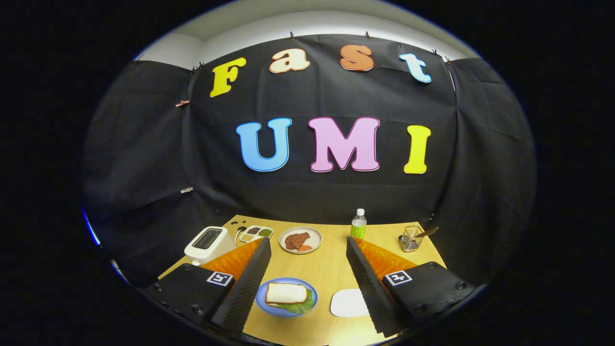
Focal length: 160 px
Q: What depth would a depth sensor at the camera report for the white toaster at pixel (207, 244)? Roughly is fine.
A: 426 millimeters.
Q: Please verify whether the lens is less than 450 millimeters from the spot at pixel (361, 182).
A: No.
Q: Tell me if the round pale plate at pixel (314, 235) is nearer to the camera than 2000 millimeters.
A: Yes.
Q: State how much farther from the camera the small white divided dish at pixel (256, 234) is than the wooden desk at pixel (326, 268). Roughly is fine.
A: 226 millimeters.
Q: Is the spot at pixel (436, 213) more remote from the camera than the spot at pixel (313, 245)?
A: Yes.
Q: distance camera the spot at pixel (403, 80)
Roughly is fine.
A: 564 millimeters.
